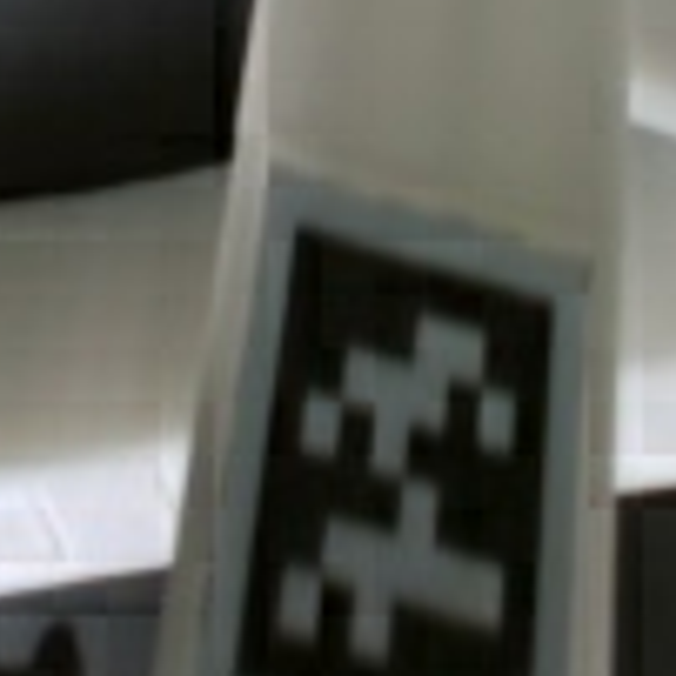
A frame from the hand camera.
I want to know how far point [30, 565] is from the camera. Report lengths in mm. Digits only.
177
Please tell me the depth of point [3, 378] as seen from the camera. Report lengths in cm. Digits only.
16.9
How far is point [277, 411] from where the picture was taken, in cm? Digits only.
7.3
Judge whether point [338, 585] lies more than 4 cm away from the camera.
Yes.
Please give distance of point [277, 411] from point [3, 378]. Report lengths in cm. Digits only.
10.7
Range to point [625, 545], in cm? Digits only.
23.2
